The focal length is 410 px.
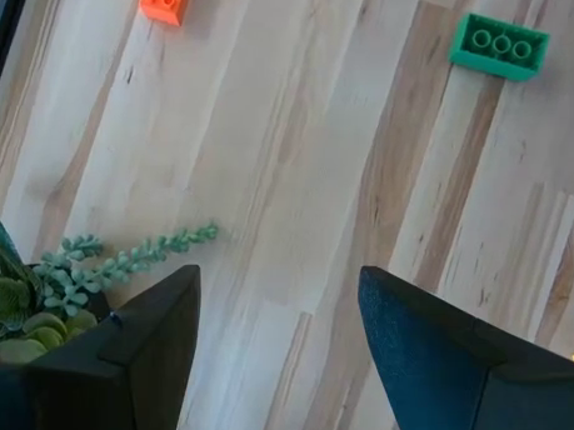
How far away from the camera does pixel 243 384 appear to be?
0.335 m

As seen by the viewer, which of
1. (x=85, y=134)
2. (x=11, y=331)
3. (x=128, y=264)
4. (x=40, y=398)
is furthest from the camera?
(x=85, y=134)

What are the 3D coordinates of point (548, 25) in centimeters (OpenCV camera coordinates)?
(21.4, -15.6, 35.2)

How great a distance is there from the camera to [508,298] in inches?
13.73

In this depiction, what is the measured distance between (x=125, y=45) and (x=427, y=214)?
11.39 inches

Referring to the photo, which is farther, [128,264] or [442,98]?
[442,98]

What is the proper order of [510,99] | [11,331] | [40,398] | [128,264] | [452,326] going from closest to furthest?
[40,398] < [452,326] < [11,331] < [128,264] < [510,99]

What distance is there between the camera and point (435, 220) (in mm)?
345

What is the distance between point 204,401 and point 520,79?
1.212ft

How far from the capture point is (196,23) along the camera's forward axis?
13.18 inches

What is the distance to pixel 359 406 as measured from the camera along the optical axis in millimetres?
341

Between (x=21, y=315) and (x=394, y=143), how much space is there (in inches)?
11.89

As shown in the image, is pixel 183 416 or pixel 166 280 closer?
pixel 166 280

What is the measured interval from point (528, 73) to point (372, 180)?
144mm

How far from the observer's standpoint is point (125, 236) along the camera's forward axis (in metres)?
0.329

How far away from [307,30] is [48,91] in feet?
0.739

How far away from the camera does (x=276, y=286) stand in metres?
0.337

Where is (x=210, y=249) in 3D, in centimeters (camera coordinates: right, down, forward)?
(-6.4, 2.9, 33.4)

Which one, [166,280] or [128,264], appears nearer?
[166,280]

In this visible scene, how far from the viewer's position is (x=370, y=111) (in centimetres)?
34.3

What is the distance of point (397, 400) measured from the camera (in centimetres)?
9.1

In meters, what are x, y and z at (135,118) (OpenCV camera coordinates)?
(-0.128, -0.082, 0.331)

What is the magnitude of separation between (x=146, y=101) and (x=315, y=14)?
0.522ft
